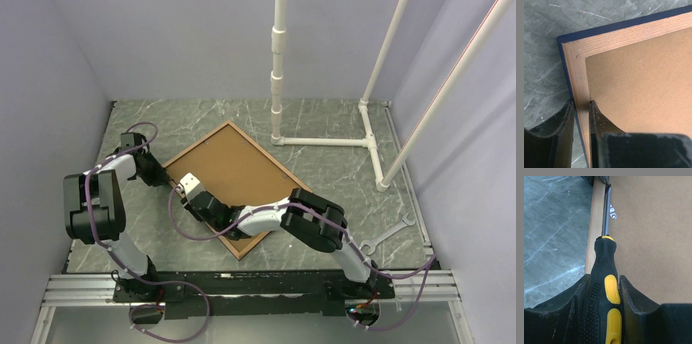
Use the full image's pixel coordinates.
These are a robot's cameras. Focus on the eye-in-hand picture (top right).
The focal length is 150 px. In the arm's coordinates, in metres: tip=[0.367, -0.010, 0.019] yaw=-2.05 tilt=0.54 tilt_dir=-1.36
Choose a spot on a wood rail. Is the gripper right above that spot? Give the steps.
Wood rail: pixel (582, 105)
Spot straight below the gripper: (583, 102)
Offset right in the picture ≈ -0.002 m
Offset up in the picture ≈ -0.001 m
Picture right, in the arm's axes = (cos(yaw), sin(yaw)) = (cos(-2.05), sin(-2.05)) = (-0.461, -0.887)
Picture up, in the arm's axes = (-sin(yaw), cos(yaw)) = (0.887, -0.461)
Move = offset right * picture right + offset up * picture up = -0.002 * (-0.461, -0.887) + (-0.001) * (0.887, -0.461) = (0.000, 0.002) m
Target = tip + move = (0.367, -0.010) + (0.000, 0.002) = (0.367, -0.008) m
Distance to move = sqrt(0.000^2 + 0.002^2) = 0.002 m
Lined up (within 0.02 m)? 0.002 < 0.02, so yes
